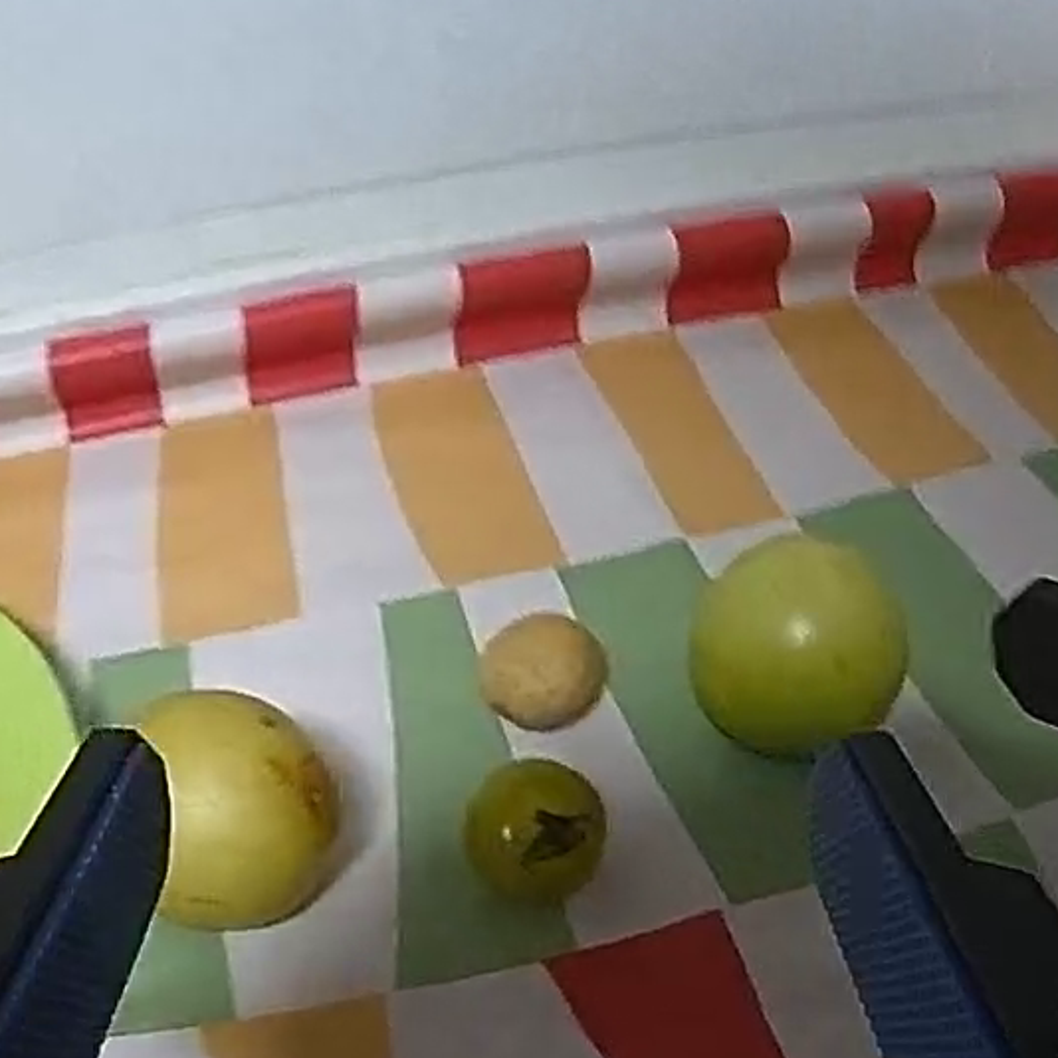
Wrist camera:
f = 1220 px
Q1. If this image loads line by line from the top down, which of the dark green fruit at column 531, row 829 or the round tan fruit at column 541, row 670 appears on screen first?
A1. the round tan fruit

Q2. With the camera turning rightward, would whatever is at the centre of the current view leave the shot earlier or later than the big yellow fruit at column 238, row 805?
A2. later

Q3. Would sliding the dark green fruit at column 531, row 829 a little rightward in the image bring it nearer to the big yellow fruit at column 238, row 805?
A3. no

